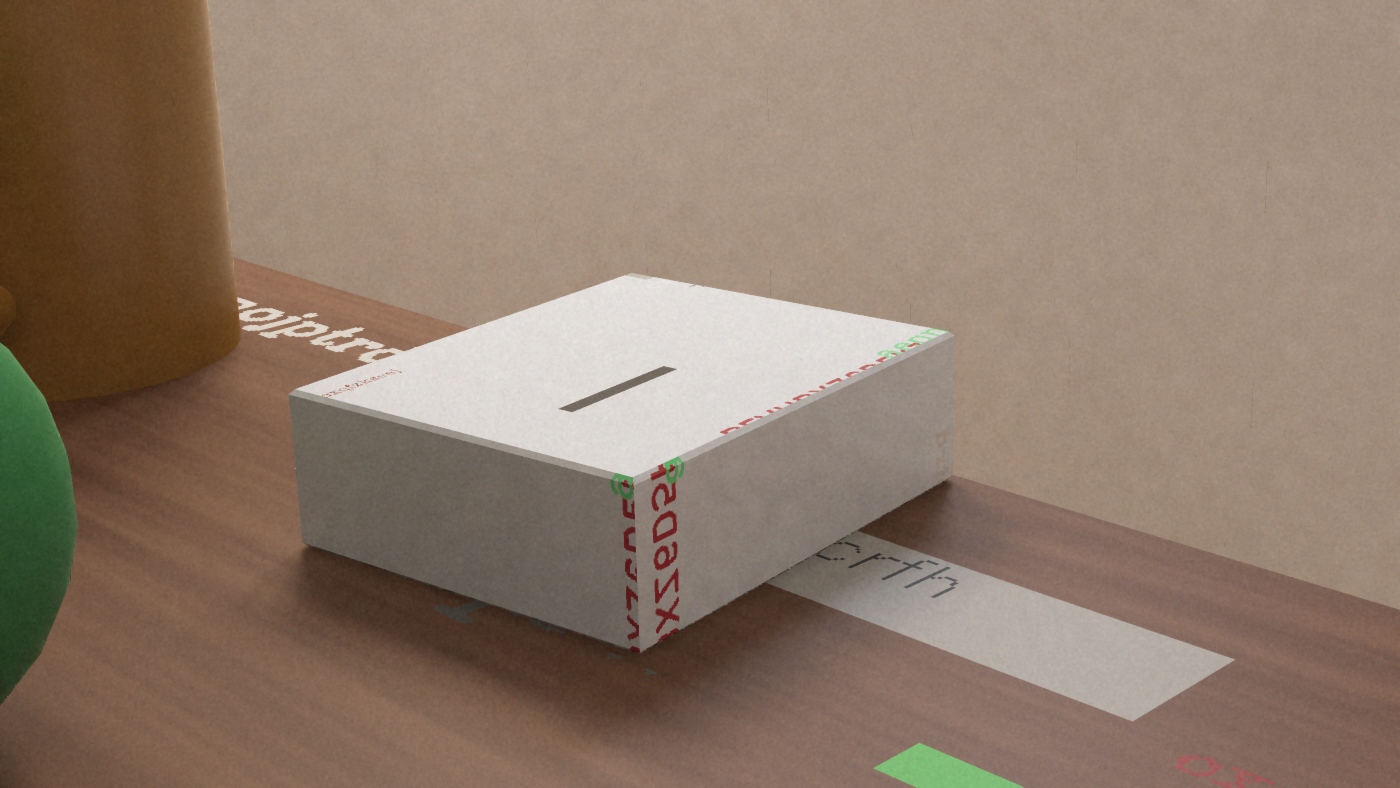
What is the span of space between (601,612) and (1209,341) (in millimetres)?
362

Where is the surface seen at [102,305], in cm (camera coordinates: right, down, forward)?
(-11.8, -1.8, 40.3)

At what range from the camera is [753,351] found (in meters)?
0.335

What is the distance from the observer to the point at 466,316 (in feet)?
2.875

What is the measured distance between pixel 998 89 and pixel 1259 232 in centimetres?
10.0

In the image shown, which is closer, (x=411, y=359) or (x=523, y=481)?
(x=523, y=481)

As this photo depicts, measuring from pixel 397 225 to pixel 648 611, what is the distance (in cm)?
63.0

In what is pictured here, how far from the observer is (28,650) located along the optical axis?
0.826 ft

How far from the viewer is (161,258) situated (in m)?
0.409

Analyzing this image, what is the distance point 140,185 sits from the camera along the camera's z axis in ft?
1.320

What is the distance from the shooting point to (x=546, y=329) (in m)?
0.350

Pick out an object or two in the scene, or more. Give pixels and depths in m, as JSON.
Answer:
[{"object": "box", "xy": [624, 451], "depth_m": 0.291}]

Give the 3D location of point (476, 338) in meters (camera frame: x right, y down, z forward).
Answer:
(-0.038, -0.009, 0.346)

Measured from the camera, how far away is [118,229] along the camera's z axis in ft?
1.316

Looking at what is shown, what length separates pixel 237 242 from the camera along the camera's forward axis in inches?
39.29

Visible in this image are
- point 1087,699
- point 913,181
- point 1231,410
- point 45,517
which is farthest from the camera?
point 913,181

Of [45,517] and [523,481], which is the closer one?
[45,517]

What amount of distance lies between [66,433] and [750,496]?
15.3 centimetres
